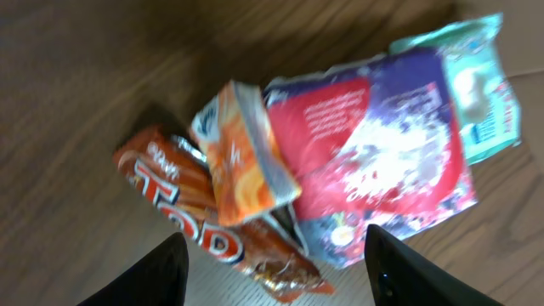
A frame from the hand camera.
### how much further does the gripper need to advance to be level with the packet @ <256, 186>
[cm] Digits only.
5.7

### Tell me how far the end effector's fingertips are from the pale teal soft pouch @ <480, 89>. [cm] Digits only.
21.8

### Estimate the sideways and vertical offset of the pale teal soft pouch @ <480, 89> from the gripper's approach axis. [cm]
right by 16.3, up by 2.7

